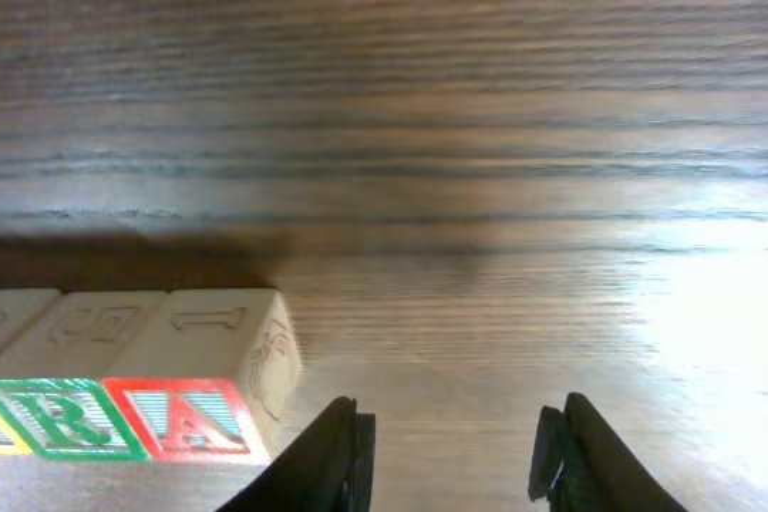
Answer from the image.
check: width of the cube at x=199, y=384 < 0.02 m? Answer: No.
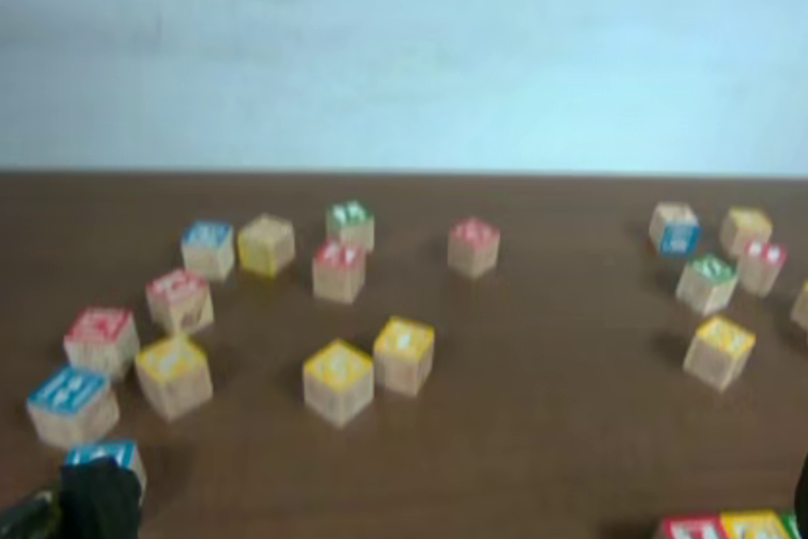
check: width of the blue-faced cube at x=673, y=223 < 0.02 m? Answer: No.
